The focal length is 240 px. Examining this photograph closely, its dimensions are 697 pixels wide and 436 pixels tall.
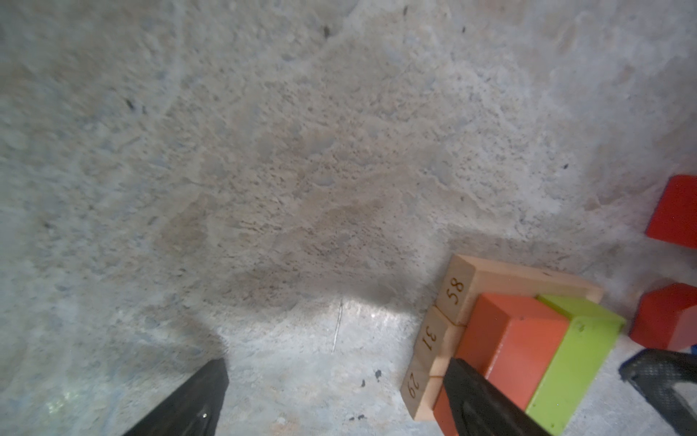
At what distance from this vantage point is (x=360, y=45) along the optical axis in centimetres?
7.4

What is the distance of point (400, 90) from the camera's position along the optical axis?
80mm

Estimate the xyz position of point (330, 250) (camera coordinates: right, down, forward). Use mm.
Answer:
(-3, 7, 93)

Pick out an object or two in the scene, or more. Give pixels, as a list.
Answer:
- red block [675, 211]

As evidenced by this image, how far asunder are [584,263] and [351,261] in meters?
0.12

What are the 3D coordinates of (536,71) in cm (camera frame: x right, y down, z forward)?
(7.1, -5.3, 8.8)

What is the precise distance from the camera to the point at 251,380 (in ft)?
0.34

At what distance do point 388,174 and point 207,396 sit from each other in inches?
3.66

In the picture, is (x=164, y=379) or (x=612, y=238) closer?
(x=164, y=379)

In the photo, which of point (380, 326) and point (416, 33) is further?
point (380, 326)

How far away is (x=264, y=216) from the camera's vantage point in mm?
84

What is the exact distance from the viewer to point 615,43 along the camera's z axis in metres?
0.09

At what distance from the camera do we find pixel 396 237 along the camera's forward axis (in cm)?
9.7

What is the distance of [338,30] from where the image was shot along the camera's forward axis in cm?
7.2

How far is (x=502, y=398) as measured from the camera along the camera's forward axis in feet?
0.24

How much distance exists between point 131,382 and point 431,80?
0.15 meters

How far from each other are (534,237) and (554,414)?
72mm
